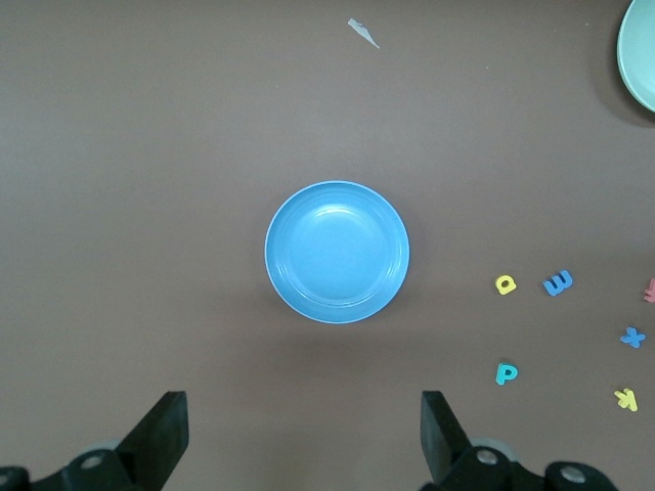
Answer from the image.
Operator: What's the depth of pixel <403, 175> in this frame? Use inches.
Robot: Roughly 21.7 in
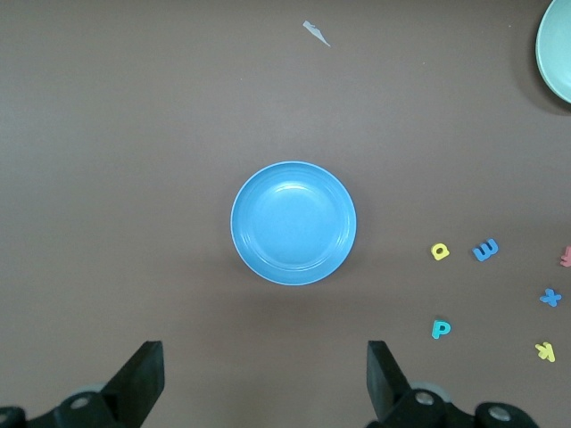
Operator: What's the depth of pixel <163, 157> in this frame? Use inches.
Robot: Roughly 22.2 in
